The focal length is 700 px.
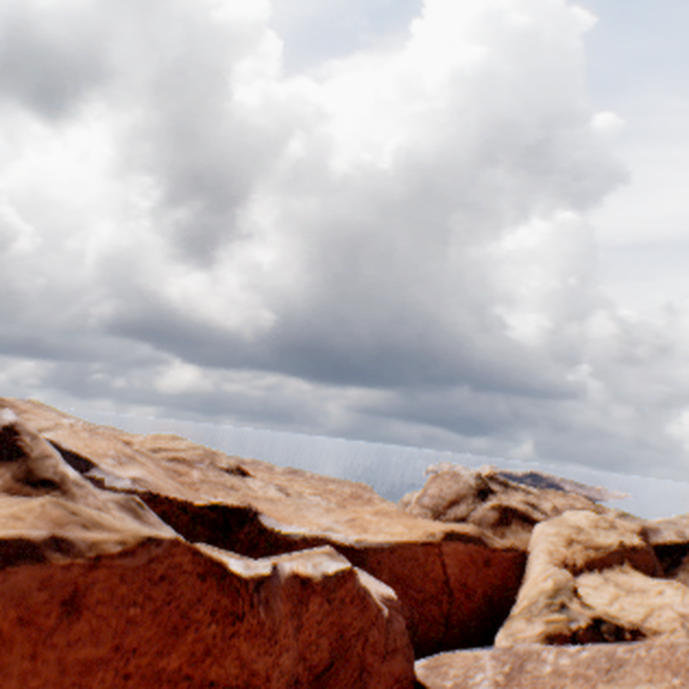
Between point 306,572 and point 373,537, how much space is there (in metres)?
19.3

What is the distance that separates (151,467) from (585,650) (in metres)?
24.6

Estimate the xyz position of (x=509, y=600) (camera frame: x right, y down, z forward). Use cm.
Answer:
(808, 1250, 4019)

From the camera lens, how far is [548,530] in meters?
42.1

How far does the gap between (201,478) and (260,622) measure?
31411 millimetres

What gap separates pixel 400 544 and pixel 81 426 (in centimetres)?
2685

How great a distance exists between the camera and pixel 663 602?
36620 mm

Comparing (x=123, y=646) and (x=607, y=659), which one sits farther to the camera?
(x=607, y=659)

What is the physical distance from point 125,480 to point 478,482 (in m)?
31.2

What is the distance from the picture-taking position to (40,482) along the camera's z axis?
1019 inches

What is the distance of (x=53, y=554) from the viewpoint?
10753 mm

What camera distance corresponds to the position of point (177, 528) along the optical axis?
3501 cm

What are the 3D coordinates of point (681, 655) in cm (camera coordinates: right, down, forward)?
(965, 867, 2378)

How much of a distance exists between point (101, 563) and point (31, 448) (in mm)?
17720

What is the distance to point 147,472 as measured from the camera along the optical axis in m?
38.2

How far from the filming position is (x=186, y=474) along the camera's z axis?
4519cm

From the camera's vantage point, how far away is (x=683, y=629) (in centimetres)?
3504

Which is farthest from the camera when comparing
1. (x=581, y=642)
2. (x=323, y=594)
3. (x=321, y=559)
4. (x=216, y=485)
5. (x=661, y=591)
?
(x=216, y=485)

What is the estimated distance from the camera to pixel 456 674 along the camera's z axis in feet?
86.3

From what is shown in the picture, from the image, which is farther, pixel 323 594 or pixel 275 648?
pixel 323 594

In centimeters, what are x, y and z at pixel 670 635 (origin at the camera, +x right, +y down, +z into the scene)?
(1380, 1199, 3494)

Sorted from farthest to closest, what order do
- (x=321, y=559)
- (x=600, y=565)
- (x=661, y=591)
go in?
(x=600, y=565) → (x=661, y=591) → (x=321, y=559)

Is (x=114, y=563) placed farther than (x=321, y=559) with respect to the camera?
No
